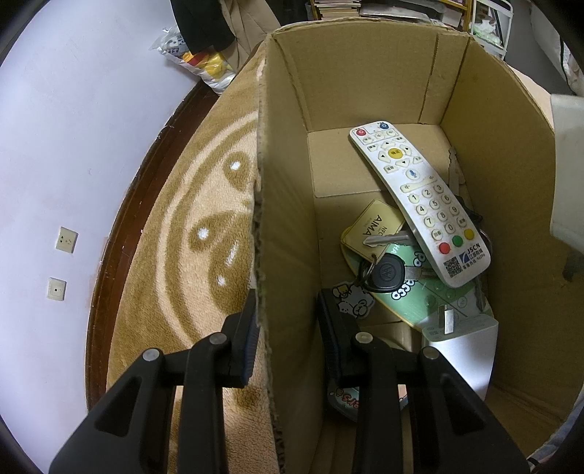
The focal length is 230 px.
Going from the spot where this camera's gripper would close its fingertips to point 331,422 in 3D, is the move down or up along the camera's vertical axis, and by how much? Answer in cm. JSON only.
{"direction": "down", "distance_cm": 9.5}

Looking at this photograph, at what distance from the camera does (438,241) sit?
0.114 meters

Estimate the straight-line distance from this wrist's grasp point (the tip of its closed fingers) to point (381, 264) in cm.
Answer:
6.4

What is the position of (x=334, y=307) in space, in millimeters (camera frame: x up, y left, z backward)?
(-31, -20, -96)

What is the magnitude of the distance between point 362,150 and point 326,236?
73mm

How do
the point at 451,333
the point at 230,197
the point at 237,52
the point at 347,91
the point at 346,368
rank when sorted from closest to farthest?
the point at 346,368 → the point at 451,333 → the point at 347,91 → the point at 230,197 → the point at 237,52

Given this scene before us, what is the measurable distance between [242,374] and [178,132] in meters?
1.140

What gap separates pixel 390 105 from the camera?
0.149 metres

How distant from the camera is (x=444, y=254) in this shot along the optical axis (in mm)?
110

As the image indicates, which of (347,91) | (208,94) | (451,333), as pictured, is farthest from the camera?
(208,94)

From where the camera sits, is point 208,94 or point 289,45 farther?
point 208,94

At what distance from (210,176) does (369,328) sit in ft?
0.676

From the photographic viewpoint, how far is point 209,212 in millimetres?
209

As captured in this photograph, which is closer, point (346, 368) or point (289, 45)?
point (346, 368)

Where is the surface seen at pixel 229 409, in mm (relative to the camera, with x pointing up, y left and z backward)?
(-139, 48, -139)

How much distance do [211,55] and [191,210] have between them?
35.53 inches

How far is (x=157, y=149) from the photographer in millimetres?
846

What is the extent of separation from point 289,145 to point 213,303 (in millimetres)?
146

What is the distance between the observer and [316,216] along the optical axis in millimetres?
168

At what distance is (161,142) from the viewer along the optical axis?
85.3cm

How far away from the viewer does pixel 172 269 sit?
0.202 m

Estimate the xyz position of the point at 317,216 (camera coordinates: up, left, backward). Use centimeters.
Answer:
(1.6, -2.1, -16.7)

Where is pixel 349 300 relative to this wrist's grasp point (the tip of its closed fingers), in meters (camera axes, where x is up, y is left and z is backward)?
(-0.008, -0.042, -0.016)

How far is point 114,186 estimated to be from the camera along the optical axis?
71.1 cm

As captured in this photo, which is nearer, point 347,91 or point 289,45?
point 289,45

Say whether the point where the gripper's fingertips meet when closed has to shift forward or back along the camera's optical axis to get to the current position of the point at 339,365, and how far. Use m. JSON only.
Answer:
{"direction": "back", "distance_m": 0.065}

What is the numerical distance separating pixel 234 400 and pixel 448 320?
0.537 feet
